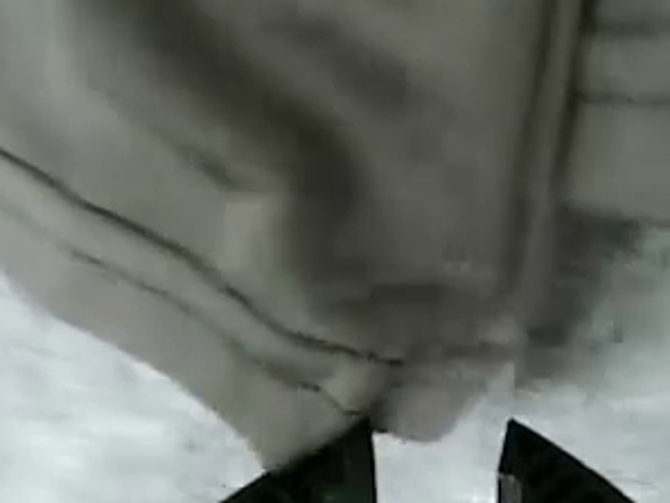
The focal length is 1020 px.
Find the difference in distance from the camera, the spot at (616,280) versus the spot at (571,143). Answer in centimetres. Something like 2.9cm.
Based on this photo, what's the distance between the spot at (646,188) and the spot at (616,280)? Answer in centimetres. It's about 3.5cm.
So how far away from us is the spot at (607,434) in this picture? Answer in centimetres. It's roughly 13.7cm from the lens.
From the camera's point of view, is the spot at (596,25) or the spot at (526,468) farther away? I think the spot at (526,468).
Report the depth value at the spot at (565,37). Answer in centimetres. It's roughly 9.4cm from the lens.
